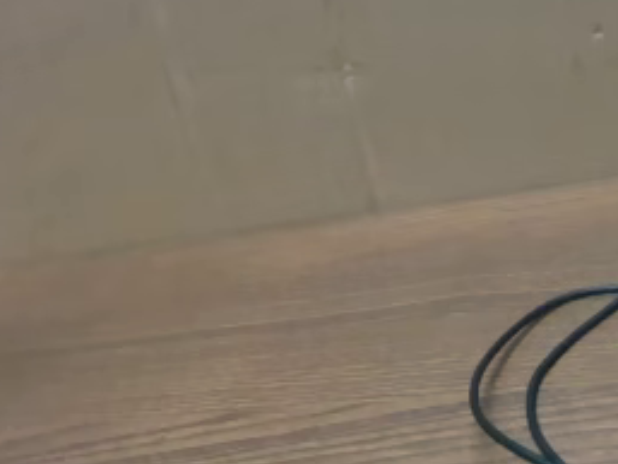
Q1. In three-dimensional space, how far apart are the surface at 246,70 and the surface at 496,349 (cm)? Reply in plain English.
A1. That's roughly 32.4 centimeters.

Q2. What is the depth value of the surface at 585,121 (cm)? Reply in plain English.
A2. About 57.5 centimeters.

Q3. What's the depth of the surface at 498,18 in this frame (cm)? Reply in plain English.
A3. The depth is 56.3 centimeters.

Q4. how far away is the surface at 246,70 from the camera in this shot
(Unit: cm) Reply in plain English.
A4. Estimated at 63.7 centimeters.

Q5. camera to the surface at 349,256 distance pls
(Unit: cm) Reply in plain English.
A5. The depth is 59.6 centimeters.

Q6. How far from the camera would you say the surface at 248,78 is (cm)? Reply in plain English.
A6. Around 64.0 centimeters.

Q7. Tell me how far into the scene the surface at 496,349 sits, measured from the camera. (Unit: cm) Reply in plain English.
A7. It's roughly 42.9 centimeters from the lens.

